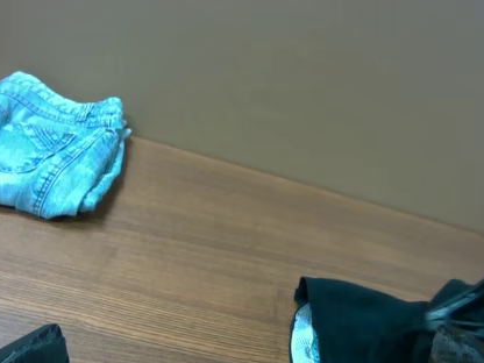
the blue garment at (16,147) left or right of hand: left
remaining stroke from the gripper tips to the blue garment at (16,147) (centimetres): 34
